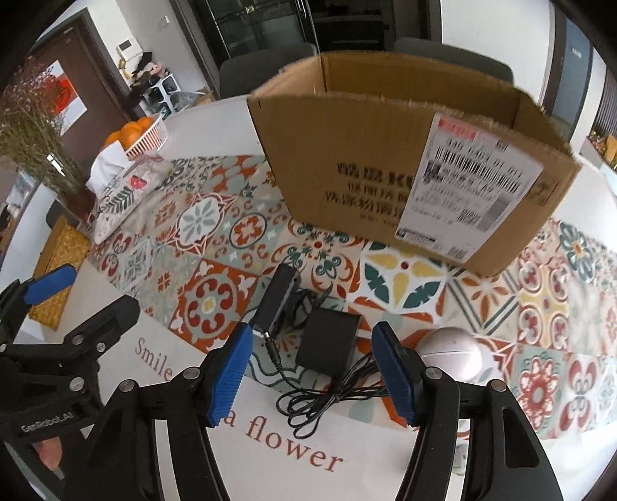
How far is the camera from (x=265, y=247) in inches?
10.37

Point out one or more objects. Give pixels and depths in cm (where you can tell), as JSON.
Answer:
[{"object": "tangled cable", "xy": [327, 397]}, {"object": "open cardboard box", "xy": [405, 162], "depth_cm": 13.5}, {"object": "black power adapter", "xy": [327, 339], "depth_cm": 17.7}]

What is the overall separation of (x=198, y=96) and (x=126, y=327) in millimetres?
1930

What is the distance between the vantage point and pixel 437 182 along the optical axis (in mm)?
137

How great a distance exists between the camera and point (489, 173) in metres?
0.108

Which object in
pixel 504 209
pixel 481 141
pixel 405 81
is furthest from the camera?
pixel 405 81

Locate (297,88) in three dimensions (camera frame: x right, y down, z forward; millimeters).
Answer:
(-14, -175, 188)

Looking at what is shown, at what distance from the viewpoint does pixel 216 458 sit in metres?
0.164

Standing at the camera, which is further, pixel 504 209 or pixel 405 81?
pixel 405 81

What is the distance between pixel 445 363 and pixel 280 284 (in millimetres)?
154

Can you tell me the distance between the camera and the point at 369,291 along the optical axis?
0.217 meters

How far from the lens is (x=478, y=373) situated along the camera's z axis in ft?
0.519

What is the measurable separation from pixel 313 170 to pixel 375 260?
10.8 centimetres

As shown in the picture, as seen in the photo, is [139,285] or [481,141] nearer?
[481,141]

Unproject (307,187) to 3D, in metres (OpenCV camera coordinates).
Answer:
(-0.003, -0.068, 0.199)

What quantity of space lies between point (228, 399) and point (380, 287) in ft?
0.569

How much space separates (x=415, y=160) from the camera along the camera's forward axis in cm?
13.0

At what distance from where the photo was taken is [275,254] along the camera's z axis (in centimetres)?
25.7
